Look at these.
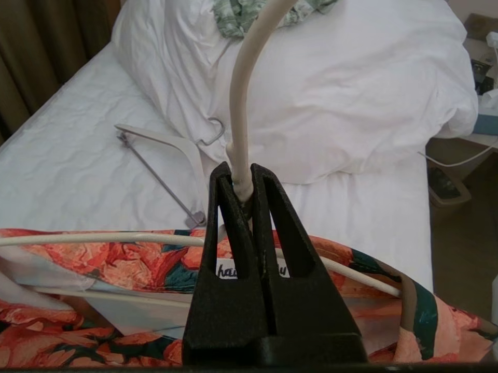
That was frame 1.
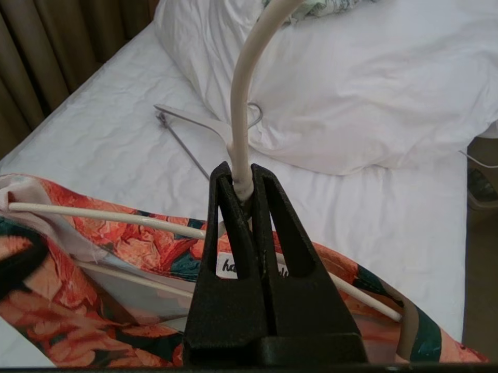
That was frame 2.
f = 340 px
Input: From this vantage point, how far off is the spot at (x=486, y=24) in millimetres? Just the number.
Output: 916
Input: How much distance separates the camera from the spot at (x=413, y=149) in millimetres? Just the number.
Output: 921
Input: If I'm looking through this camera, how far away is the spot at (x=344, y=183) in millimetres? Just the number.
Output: 946
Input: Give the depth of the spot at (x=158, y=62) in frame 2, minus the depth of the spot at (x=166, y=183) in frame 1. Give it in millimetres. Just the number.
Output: 237
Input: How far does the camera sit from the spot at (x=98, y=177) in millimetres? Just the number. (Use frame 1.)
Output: 873
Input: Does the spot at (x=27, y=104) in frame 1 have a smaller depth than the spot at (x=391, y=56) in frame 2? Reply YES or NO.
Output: NO
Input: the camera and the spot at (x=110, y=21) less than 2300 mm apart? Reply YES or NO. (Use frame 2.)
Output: YES
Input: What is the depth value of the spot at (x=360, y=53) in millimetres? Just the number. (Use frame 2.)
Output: 818
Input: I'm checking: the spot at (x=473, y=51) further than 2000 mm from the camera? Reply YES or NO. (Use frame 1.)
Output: NO
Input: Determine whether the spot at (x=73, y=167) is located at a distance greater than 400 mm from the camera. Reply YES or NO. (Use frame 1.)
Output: YES
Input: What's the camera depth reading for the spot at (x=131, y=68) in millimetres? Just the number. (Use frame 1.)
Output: 1080
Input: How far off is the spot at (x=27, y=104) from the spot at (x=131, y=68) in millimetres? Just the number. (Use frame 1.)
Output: 826
